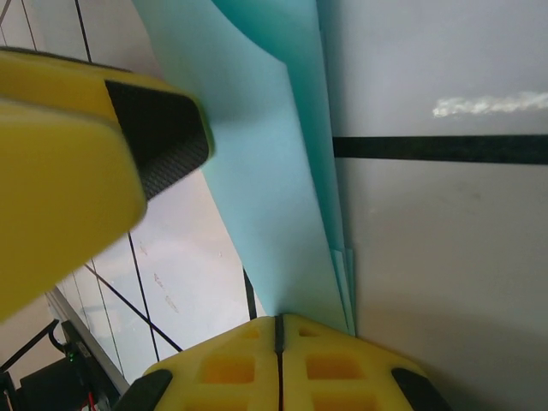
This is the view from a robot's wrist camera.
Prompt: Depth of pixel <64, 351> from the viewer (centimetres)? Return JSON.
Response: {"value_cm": 45.0}

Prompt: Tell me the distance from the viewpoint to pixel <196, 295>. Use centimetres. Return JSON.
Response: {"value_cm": 13.6}

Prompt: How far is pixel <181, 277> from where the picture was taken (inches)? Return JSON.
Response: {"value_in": 5.6}

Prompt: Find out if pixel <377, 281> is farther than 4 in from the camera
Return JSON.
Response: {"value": false}

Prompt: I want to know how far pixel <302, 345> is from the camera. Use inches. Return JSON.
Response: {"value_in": 2.8}

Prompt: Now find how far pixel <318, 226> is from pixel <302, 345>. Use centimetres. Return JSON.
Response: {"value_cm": 2.6}

